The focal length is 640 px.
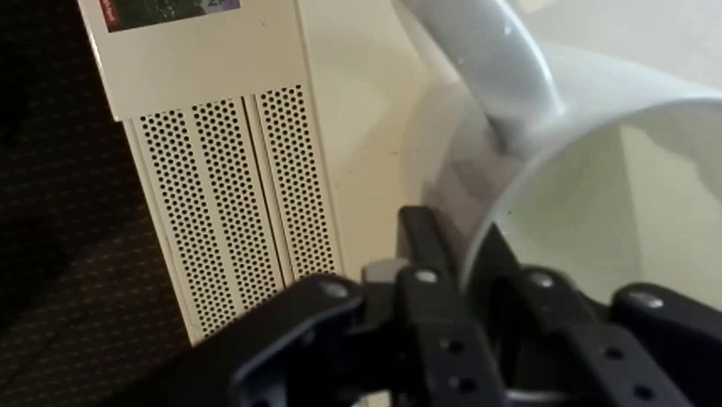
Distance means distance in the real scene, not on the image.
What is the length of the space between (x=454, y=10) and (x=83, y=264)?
111.6 cm

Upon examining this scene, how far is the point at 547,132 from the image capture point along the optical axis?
0.450 feet

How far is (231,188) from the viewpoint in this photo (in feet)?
1.395

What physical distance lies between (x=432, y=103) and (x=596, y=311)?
103 mm

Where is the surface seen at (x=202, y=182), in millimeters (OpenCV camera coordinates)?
(-103, -14, 413)

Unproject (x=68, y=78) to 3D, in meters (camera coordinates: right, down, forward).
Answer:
(-0.451, -0.193, 0.971)

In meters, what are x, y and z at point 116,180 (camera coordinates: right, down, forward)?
(-0.407, -0.039, 1.057)

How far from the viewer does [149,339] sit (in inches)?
48.13

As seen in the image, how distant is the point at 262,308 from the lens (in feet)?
0.374

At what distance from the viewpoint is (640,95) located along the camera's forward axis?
13.8 cm

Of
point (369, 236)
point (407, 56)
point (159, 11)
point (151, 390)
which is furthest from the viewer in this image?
point (159, 11)

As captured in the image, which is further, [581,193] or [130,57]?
[130,57]

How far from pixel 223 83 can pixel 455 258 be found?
0.277 meters

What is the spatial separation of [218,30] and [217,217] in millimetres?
124

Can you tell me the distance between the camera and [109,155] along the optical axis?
3.400ft

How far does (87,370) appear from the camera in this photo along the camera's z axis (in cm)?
122.7

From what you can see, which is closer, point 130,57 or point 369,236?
point 369,236

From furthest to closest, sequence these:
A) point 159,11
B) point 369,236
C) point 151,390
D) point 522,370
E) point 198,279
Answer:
point 198,279
point 159,11
point 369,236
point 522,370
point 151,390

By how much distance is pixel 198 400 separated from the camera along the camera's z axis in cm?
9.0

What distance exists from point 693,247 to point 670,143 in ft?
0.103

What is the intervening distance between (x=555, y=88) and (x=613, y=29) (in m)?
0.104

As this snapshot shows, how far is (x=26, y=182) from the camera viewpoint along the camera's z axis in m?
1.032

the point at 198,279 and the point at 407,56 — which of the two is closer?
the point at 407,56
